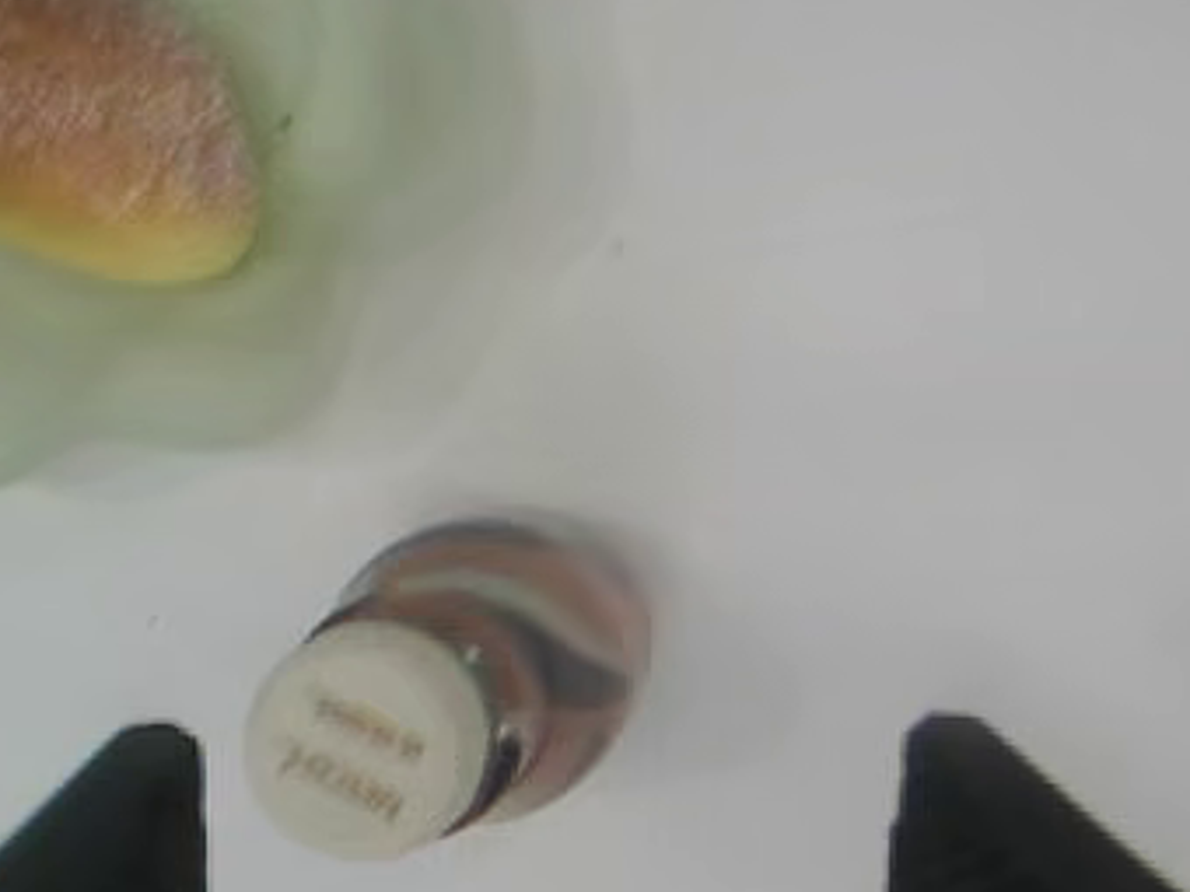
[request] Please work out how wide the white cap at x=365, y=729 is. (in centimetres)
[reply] 3.2 cm
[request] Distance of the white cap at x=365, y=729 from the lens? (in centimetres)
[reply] 22.9 cm
